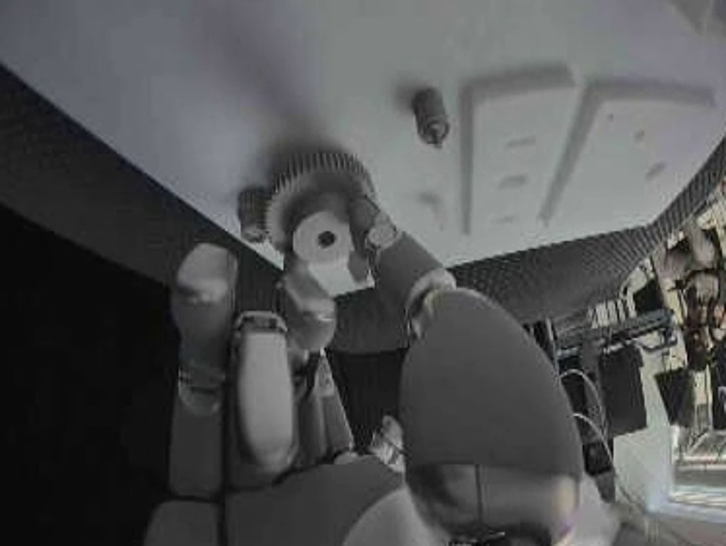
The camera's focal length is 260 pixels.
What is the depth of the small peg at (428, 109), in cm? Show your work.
Actual size: about 2.3 cm
Opposite edges: (423, 87), (438, 146)
Size in the image = sqrt((438 - 423)^2 + (146 - 87)^2) = 61 px
Distance = focal length * actual size / size in the image = 260 * 2.3 / 61 = 9.8 cm
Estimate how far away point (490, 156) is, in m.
0.117
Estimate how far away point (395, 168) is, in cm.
13.5
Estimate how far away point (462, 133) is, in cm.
11.2
